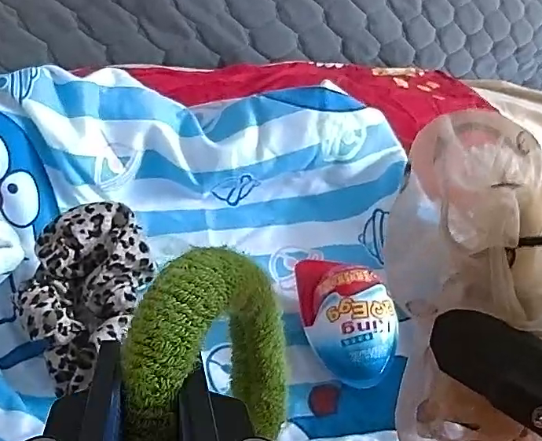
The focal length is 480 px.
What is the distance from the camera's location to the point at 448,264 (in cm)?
11.2

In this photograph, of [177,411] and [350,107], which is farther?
[350,107]

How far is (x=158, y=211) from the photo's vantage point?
1.021ft

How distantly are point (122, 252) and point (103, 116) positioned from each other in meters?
0.097

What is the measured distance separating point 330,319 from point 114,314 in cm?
10.6

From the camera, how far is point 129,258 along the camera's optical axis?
22.8 centimetres

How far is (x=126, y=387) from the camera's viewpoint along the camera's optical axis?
0.098 meters

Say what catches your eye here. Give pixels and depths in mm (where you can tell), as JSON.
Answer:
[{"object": "blue shirt", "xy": [225, 163], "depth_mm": 305}, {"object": "spotty scrunchie", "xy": [84, 273], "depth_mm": 229}, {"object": "blue-and-white striped cartoon cloth", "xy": [162, 163], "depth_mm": 300}, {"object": "green hair ring", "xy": [202, 360]}]

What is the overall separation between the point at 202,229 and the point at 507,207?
8.98 inches

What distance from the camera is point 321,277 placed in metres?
0.256

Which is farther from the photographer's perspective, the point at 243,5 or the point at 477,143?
the point at 243,5

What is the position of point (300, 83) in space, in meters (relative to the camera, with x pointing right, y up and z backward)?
(0.032, 0.133, -0.466)

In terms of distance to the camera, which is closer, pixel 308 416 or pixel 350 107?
pixel 308 416

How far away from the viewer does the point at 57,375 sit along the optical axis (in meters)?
0.201

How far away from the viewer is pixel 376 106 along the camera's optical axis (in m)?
0.467

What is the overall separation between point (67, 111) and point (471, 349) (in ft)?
0.808

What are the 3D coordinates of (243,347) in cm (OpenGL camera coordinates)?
(-0.8, -4.1, -15.5)

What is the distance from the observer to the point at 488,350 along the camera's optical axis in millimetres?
104
